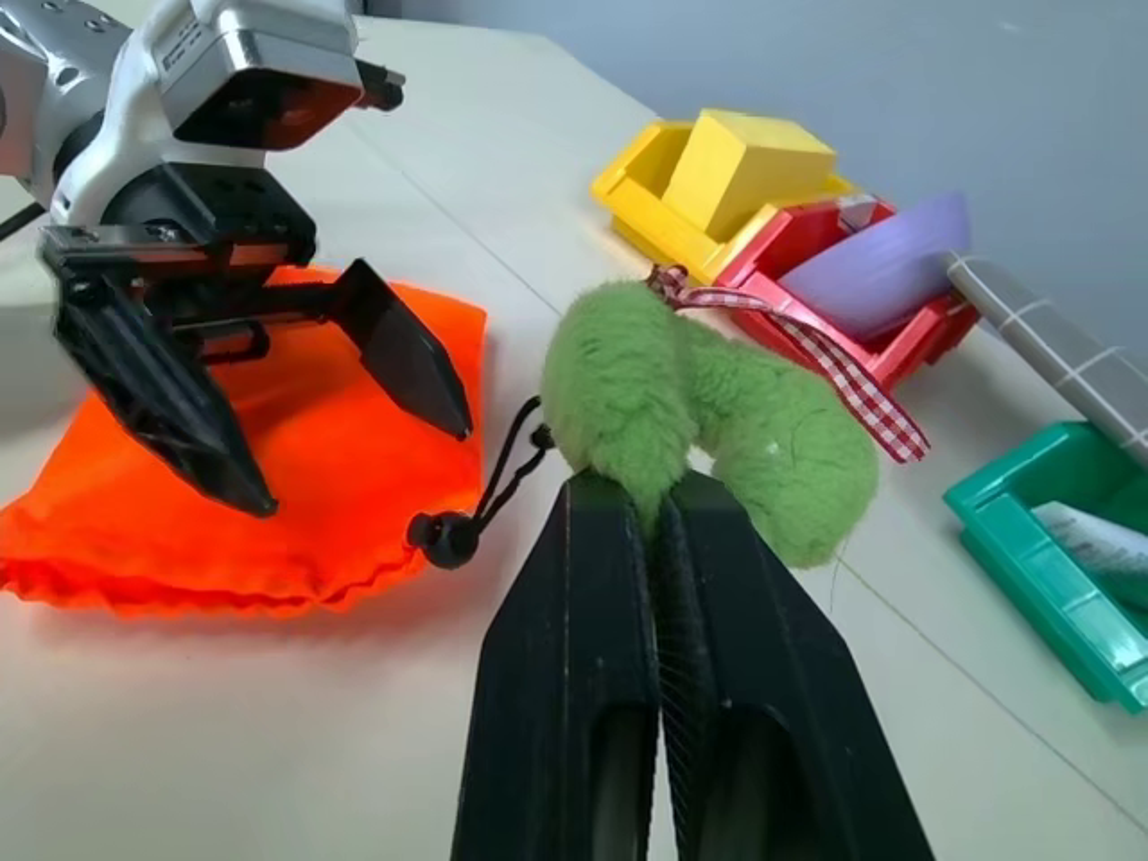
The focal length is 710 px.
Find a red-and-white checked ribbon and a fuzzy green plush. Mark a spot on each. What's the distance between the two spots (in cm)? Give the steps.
Red-and-white checked ribbon: at (906, 434), depth: about 32.6 cm
Fuzzy green plush: at (643, 384), depth: about 9.9 cm
Gap across the image: about 14.9 cm
Depth gap = 32.6 - 9.9 = 22.7 cm
Straight-line distance = sqrt(gap across the image^2 + depth gap^2) = sqrt(14.9^2 + 22.7^2) = 27.2 cm
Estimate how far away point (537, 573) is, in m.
0.074
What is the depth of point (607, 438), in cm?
9.4
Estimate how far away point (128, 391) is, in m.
0.179
